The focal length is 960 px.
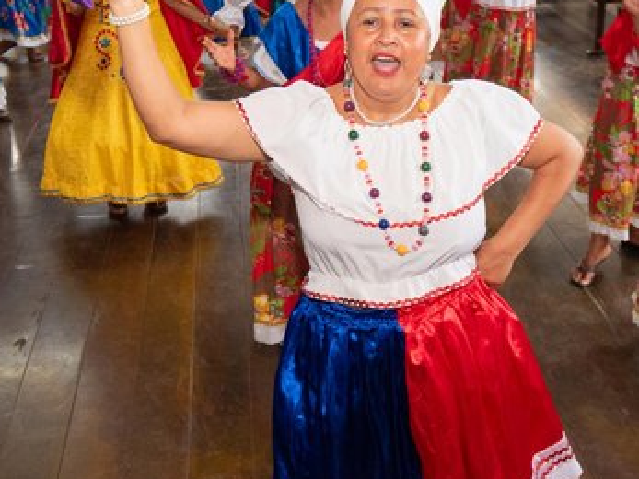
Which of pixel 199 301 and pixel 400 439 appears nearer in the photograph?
pixel 400 439

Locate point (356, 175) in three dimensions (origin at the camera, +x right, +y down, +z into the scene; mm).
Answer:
(67, -121, 1813)

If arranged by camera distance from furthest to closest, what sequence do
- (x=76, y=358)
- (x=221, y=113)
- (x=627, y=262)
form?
(x=627, y=262)
(x=76, y=358)
(x=221, y=113)

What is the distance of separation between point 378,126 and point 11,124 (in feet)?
14.8

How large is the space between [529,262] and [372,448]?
233cm

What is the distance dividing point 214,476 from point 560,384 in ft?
4.06

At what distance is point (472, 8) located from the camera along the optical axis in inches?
186

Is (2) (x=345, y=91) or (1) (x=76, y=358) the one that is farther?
(1) (x=76, y=358)

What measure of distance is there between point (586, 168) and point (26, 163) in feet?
9.81

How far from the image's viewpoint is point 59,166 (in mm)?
4350

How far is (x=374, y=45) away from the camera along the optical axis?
69.5 inches

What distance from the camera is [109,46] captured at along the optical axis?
13.7 feet

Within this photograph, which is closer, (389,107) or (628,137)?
(389,107)

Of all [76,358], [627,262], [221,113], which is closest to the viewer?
[221,113]

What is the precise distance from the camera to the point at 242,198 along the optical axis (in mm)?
4843

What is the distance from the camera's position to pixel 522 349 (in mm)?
2017

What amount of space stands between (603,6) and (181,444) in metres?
5.07

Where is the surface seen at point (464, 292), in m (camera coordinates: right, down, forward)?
(0.29, 0.10, 1.97)

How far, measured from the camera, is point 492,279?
2.09 meters

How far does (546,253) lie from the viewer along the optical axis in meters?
4.24

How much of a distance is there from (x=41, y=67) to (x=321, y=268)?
5.63 meters

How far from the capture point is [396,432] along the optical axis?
6.51 ft

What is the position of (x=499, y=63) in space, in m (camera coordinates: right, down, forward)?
(0.87, -0.86, 4.69)
